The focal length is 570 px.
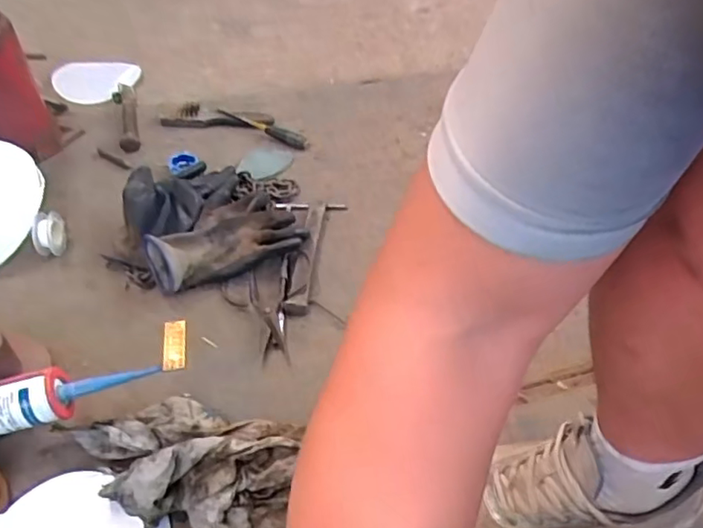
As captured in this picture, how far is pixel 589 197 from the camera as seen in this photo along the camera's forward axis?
18.2cm

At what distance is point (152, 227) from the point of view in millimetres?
853

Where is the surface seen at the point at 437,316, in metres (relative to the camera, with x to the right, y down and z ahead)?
(0.034, 0.021, 0.224)

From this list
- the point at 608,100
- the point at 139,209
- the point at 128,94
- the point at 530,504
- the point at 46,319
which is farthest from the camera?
the point at 128,94

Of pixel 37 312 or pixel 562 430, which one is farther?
pixel 37 312

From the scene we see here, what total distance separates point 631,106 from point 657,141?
1.6 cm

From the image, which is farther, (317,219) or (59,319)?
(317,219)

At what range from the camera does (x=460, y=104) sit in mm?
217

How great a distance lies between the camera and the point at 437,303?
22.2cm

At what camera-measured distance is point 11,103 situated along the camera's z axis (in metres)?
0.994

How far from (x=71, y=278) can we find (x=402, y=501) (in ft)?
2.370

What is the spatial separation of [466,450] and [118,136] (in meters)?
1.033

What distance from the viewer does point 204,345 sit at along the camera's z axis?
2.435 feet

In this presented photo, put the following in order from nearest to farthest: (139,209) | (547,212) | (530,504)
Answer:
(547,212), (530,504), (139,209)

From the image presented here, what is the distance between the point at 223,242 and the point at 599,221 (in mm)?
686

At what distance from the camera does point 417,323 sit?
0.226 meters

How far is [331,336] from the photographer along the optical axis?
753mm

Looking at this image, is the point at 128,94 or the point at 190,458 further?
the point at 128,94

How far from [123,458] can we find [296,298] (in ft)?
0.933

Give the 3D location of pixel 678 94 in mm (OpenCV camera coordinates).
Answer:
(94, -48, 161)

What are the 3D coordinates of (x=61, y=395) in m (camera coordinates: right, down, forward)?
(-0.297, 0.136, 0.597)

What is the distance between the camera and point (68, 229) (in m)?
0.895

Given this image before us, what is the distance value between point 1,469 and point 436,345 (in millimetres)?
577
